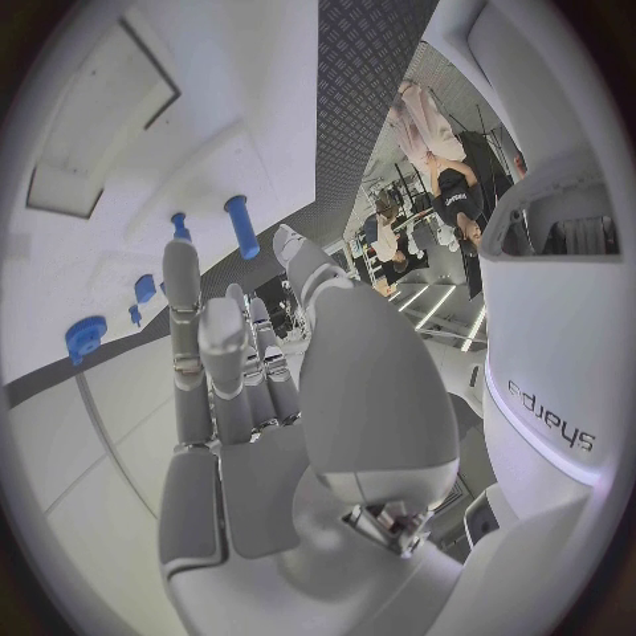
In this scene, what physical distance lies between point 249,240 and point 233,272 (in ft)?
0.75

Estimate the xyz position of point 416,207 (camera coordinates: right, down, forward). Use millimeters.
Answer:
(1525, -1279, 2145)

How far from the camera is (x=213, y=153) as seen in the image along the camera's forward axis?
0.266ft

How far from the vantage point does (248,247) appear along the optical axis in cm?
13.5

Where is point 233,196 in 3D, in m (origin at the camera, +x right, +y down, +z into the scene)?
(-0.065, -0.081, 0.129)

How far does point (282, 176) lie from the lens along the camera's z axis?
0.483 feet

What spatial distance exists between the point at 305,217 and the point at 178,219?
0.21 meters

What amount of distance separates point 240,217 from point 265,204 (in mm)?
53

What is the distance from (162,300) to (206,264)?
91 mm

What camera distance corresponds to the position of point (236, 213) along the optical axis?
0.430 ft

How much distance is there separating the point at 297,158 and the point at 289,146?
0.02 metres

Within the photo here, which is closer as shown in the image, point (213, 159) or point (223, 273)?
point (213, 159)

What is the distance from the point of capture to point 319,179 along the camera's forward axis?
19.1 centimetres

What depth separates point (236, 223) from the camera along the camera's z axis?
13.2cm

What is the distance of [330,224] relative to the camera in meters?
0.40

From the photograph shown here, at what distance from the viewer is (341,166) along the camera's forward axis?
179mm

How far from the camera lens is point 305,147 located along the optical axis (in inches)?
4.93

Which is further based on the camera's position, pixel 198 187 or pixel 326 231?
pixel 326 231

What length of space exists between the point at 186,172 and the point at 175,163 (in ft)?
0.04

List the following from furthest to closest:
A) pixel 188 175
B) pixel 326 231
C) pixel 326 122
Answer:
pixel 326 231 → pixel 326 122 → pixel 188 175

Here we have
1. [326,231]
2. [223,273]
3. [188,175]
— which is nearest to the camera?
[188,175]

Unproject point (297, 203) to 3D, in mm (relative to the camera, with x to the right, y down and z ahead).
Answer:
(-18, -118, 213)

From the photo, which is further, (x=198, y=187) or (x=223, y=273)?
(x=223, y=273)
